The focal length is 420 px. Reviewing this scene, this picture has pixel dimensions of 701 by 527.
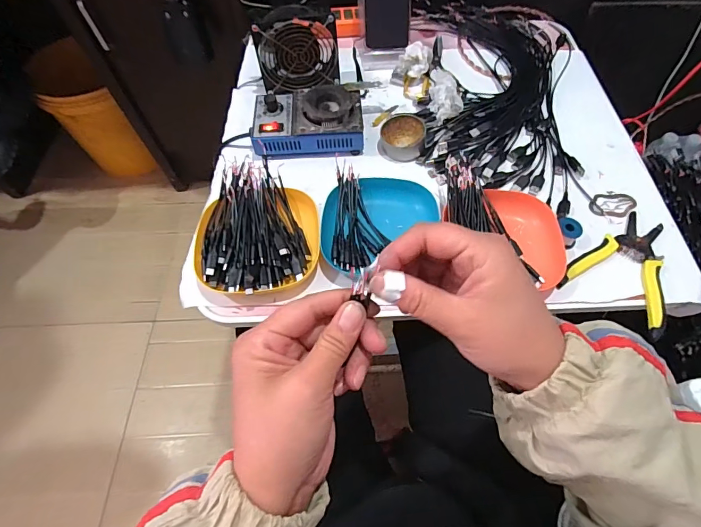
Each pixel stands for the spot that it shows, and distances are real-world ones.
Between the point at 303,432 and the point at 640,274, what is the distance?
1.438 ft

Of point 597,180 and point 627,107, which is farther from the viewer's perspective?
point 627,107

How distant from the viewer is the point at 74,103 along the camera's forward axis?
3.532 feet

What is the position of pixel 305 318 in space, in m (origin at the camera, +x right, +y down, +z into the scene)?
(-0.026, 0.032, 0.257)

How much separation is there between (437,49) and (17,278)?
1144mm

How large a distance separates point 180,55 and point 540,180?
2.344ft

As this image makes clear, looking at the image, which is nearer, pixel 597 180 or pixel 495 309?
pixel 495 309

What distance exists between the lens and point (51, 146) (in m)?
1.278

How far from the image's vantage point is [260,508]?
22.9 cm

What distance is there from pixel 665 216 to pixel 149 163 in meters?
1.275

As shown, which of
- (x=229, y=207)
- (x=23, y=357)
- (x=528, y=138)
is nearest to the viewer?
(x=229, y=207)

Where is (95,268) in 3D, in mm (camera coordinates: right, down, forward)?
(-632, 5, 1116)

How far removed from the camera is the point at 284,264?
18.76 inches

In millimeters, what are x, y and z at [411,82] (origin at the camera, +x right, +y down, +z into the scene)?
(100, -293, 647)

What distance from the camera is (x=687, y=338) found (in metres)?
0.709

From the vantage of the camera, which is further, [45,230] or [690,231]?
[45,230]

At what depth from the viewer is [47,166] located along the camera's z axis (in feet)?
4.215

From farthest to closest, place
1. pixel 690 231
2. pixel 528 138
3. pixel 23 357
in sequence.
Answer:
1. pixel 23 357
2. pixel 690 231
3. pixel 528 138

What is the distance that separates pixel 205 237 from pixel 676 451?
450 millimetres

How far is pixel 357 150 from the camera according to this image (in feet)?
1.861

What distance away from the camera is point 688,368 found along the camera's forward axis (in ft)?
2.326

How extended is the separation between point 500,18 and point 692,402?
26.20 inches

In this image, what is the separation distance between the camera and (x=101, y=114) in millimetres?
1121
